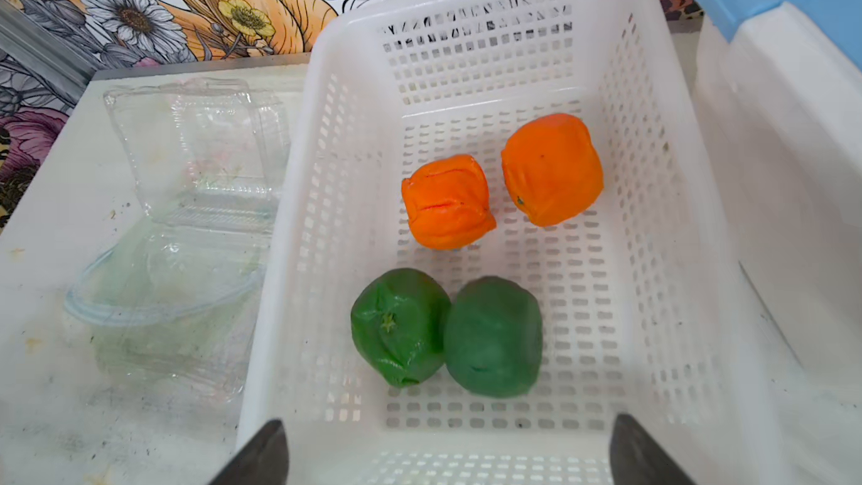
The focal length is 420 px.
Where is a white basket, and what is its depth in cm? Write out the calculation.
Position in the image: (429, 467)
Opposite edges: (270, 257), (732, 252)
Span in pixels = sqrt((732 - 270)^2 + (257 - 252)^2) = 462 px
Physical span ≈ 26.8 cm
Depth = focal length * physical span / span in pixels = 420 * 26.8 / 462 = 24.4 cm
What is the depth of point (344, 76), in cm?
36.9
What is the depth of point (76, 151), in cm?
55.9
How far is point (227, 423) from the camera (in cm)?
34.8
